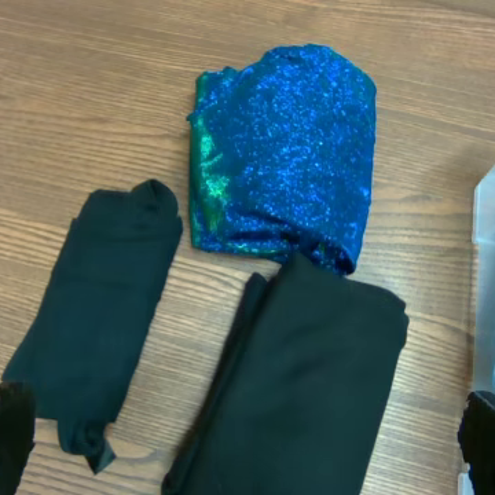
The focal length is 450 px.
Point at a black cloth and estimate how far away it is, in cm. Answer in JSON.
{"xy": [77, 352], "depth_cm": 35.2}
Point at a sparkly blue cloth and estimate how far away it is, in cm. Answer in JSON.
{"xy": [282, 118], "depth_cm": 37.7}
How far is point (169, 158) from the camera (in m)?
0.442
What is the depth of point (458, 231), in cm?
43.0
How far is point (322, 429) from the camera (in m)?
0.320
